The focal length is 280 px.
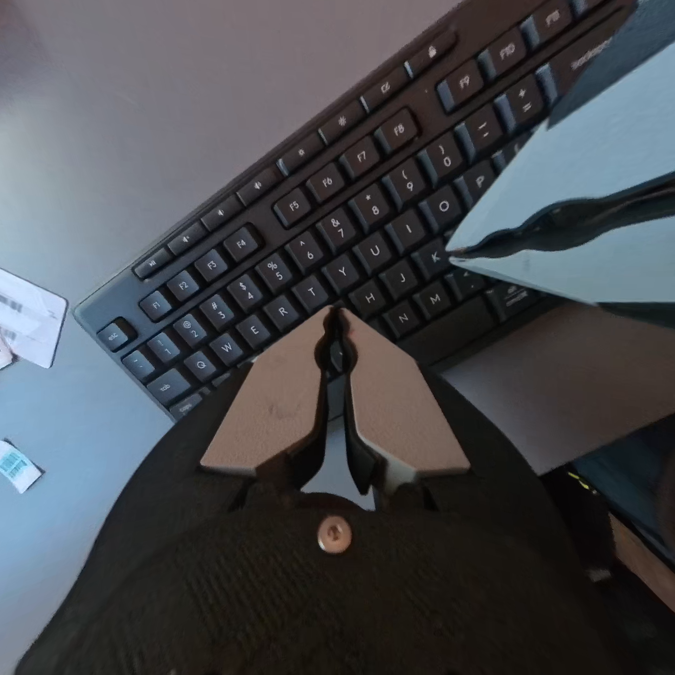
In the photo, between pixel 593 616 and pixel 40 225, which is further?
pixel 40 225

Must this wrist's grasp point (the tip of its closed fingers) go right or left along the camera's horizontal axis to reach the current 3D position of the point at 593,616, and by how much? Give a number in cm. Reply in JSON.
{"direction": "right", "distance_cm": 4.0}

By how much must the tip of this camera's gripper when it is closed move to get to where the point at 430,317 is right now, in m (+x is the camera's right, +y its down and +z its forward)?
(0.050, 0.004, 0.001)

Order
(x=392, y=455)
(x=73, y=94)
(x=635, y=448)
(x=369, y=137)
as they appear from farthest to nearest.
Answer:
(x=635, y=448)
(x=73, y=94)
(x=369, y=137)
(x=392, y=455)

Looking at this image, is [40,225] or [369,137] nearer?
[369,137]

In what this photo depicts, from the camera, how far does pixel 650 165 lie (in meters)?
0.07

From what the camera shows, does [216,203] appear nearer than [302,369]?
No

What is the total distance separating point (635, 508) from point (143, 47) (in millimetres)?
488

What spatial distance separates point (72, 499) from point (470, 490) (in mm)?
302

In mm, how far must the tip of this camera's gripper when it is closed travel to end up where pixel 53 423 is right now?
233

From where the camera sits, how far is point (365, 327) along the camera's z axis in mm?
115

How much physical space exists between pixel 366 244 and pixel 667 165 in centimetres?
9.9

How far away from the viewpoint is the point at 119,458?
21.2 centimetres

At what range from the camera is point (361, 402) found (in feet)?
0.27

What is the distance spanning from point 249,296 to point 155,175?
0.335ft

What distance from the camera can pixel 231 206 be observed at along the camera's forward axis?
0.449ft

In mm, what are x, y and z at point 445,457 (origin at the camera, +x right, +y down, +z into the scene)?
(25, 28, 67)

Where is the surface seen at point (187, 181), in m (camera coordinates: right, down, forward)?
(-0.090, -0.094, 0.171)

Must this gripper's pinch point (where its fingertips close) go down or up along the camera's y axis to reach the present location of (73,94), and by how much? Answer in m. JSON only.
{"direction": "up", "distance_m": 0.128}

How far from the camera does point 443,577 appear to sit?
45 millimetres

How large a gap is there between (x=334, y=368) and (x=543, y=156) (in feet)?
0.40

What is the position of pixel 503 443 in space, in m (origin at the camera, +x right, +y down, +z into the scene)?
(0.041, 0.026, 0.070)

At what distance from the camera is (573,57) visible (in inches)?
4.67

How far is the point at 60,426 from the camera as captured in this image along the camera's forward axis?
0.692 ft

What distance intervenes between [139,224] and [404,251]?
0.539ft

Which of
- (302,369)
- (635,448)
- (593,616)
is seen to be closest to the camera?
(593,616)

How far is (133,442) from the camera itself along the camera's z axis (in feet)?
0.68
